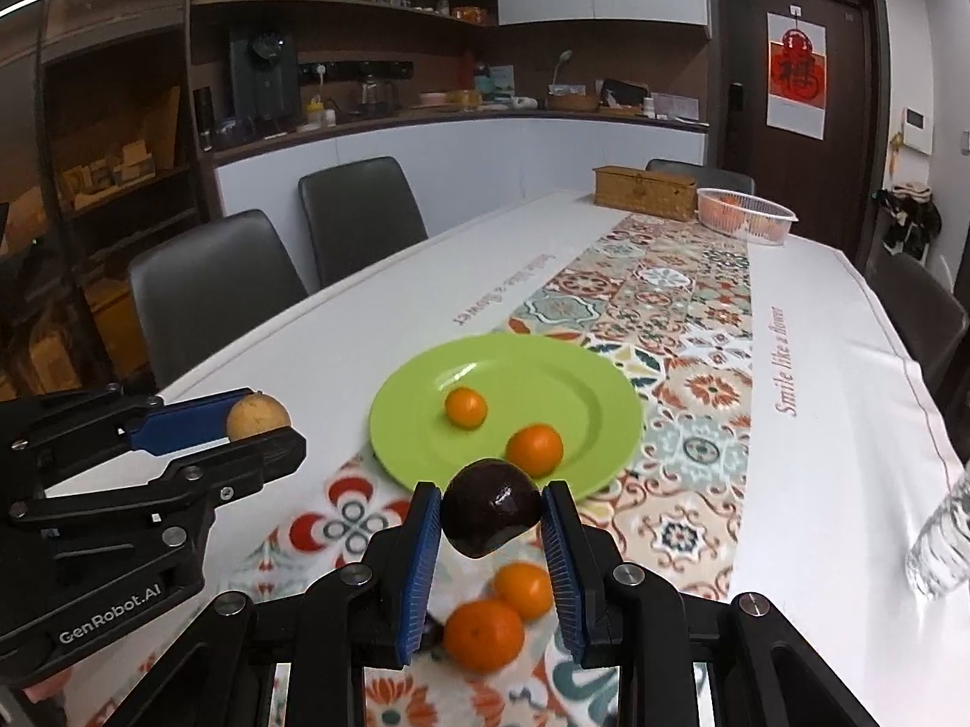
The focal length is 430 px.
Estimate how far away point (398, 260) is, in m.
0.700
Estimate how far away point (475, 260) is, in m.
0.687
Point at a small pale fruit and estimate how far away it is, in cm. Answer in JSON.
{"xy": [259, 412], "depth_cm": 13.7}
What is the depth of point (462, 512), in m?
0.114
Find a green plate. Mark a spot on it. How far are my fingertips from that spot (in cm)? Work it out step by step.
Where the fingertips would meet: pixel (494, 496), depth ~ 12.9 cm
Green plate: pixel (528, 380), depth ~ 39.2 cm
Ahead = object depth - fingertip depth = 39.2 - 12.9 = 26.3 cm
Right of the fingertips ~ 3.3 cm
Down from the fingertips ~ -3.4 cm
Total distance = sqrt(ahead**2 + right**2 + down**2) = sqrt(26.3**2 + 3.3**2 + (-3.4)**2) = 26.7 cm
